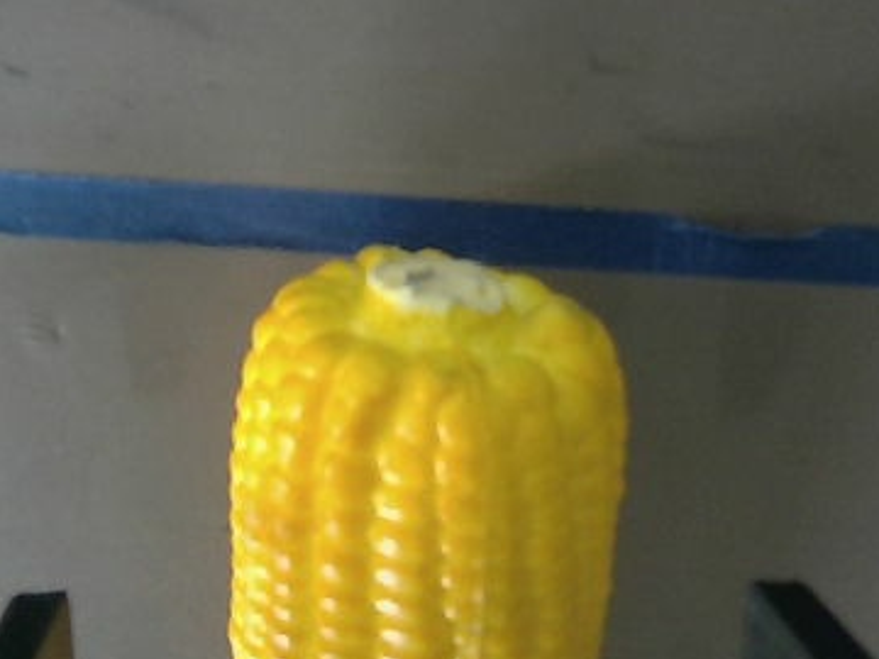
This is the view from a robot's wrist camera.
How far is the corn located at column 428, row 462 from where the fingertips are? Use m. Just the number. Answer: 0.041
